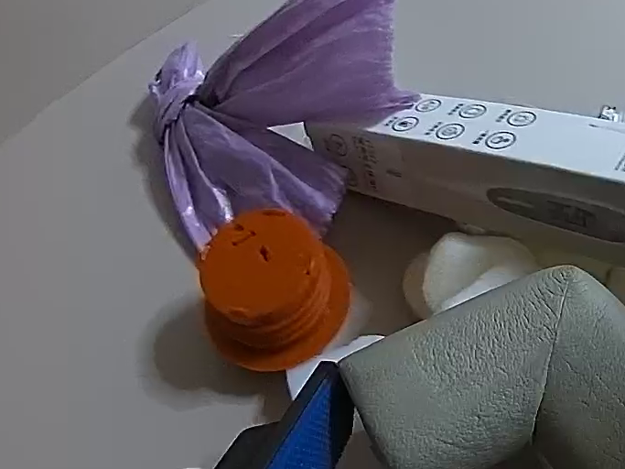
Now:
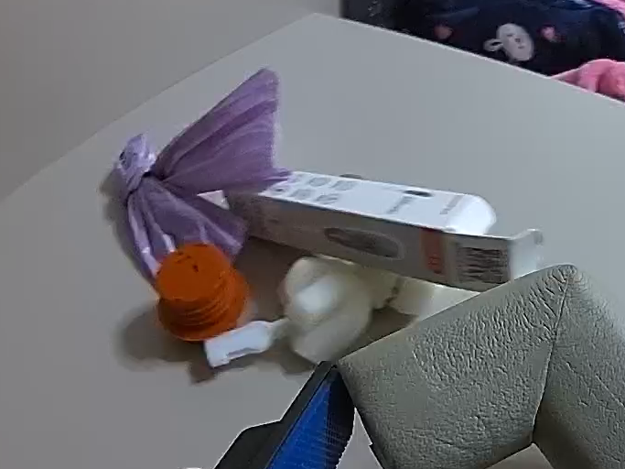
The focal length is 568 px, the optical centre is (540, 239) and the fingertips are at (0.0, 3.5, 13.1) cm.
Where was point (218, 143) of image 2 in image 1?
[299, 50]
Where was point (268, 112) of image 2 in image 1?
[381, 2]
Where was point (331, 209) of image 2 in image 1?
[500, 156]
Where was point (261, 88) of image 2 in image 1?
out of view
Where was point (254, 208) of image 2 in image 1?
[359, 151]
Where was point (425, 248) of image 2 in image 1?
out of view
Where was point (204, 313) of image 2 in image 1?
[283, 328]
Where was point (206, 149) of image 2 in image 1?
[280, 60]
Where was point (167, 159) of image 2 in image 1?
[220, 76]
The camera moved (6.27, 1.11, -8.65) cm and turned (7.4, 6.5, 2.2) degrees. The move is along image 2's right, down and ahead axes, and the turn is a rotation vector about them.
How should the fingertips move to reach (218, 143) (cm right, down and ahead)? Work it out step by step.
Same point in image 1: (299, 50)
Lens distortion: large, but it mostly cancels out here
Without the rotation = (299, 50) rotated by (-7.4, -6.5, -2.2) degrees = (223, 131)
Disparity in y = 131 - 143 = -12 px
Pixels from centre = 131 - 239 = -108 px
Depth = (focal length * move down - pixels from centre * move ahead) / disparity = (568 * 1.11 - (-108) * (-8.65)) / (-12) = (630.48 - 934.2) / (-12) = -303.72 / (-12) = 25.3 cm
Right of the camera ≈ -16.4 cm
Down from the camera ≈ -4.9 cm
From the fingertips = (right, down, depth) - fingertips = (-16.4, -4.9, 25.3) - (0.0, 3.5, 13.1) = (-16.4, -8.4, 12.2) cm
Is that point where the fingertips would close? no
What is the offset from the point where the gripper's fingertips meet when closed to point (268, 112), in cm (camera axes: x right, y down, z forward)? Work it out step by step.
Same point in image 1: (381, 2)
Lens distortion: too large to triangulate
Estimated depth ≈ 25.1 cm
Right of the camera ≈ -13.3 cm
Down from the camera ≈ -6.2 cm
From the fingertips = (right, down, depth) - fingertips = (-13.3, -6.2, 25.1) - (0.0, 3.5, 13.1) = (-13.3, -9.7, 12.0) cm
Is that point where the fingertips would close? no
